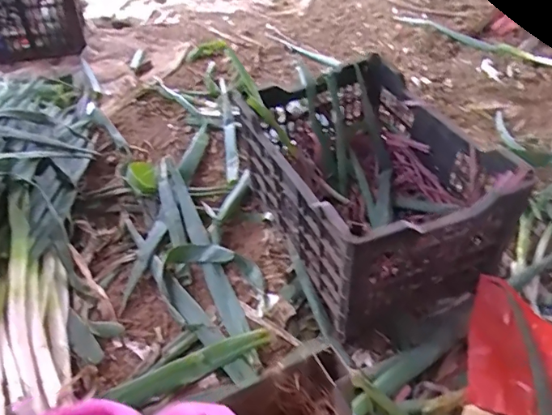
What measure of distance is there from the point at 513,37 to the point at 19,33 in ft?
5.343

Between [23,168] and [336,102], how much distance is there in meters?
0.653

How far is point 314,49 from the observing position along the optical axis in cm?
165.6

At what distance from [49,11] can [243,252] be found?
44.85 inches

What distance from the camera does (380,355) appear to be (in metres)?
0.816

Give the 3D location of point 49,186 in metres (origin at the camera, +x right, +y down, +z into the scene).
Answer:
(-0.486, -0.046, 1.022)

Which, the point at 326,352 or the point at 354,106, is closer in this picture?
the point at 326,352

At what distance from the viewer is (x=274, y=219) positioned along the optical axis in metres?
1.025

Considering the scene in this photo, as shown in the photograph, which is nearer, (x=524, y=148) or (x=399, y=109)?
(x=399, y=109)

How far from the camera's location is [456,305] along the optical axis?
0.860 meters

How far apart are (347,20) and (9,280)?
1505mm

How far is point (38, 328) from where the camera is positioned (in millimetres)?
778

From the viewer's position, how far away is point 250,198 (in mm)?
1066

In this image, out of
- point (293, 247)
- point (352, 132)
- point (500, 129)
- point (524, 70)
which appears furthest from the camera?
point (524, 70)

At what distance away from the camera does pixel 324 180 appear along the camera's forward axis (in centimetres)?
96.5

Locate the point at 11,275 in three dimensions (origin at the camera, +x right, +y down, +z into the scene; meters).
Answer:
(-0.445, 0.114, 0.802)

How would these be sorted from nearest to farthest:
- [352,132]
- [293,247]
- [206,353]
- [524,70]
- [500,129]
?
[206,353] → [293,247] → [352,132] → [500,129] → [524,70]

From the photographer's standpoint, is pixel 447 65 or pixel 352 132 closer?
pixel 352 132

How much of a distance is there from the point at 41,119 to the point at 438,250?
2.901 ft

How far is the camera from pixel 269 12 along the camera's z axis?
6.068ft

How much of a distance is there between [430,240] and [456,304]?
196 millimetres

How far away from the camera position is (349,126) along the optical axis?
1.066 metres

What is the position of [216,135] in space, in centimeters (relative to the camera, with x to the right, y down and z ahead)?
(-15.6, -18.8, 125.0)
